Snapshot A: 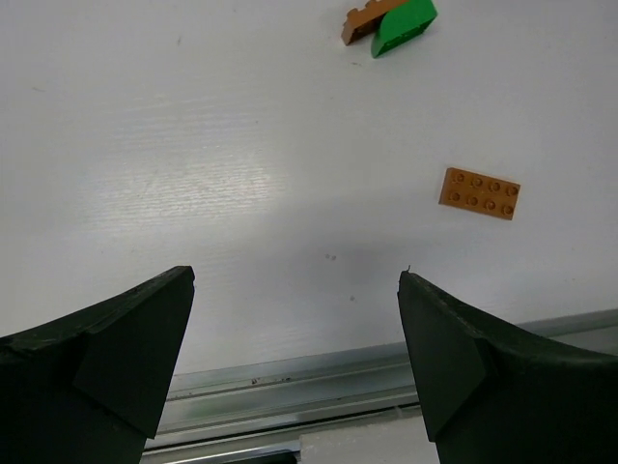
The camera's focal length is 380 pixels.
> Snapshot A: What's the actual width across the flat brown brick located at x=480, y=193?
1.3 inches
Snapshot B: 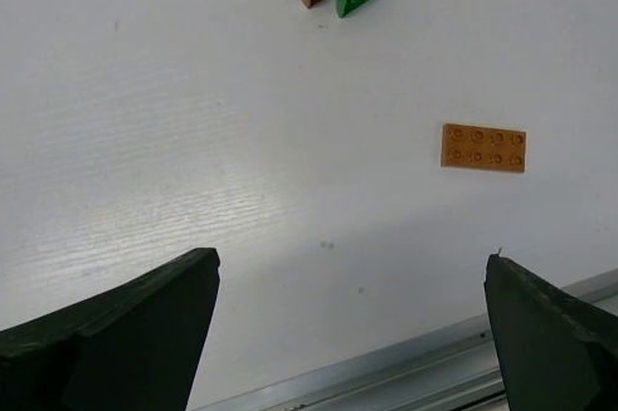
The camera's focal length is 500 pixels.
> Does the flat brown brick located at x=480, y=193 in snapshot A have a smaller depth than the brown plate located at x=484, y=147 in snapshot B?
Yes
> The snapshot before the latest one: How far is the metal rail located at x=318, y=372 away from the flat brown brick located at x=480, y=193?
8.2 inches
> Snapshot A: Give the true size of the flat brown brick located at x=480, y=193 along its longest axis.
2.6 inches
